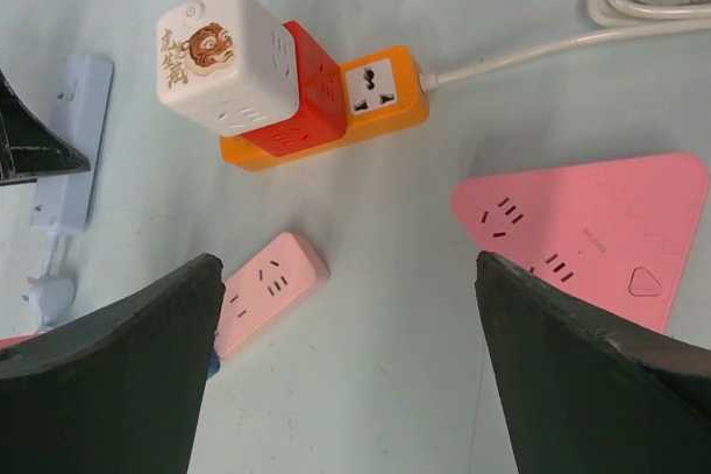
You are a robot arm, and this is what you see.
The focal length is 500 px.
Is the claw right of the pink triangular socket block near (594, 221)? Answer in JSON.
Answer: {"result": false}
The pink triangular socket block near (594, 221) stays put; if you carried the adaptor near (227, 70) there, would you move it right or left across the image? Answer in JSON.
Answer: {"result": "right"}
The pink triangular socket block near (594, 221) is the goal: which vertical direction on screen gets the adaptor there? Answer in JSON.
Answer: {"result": "down"}
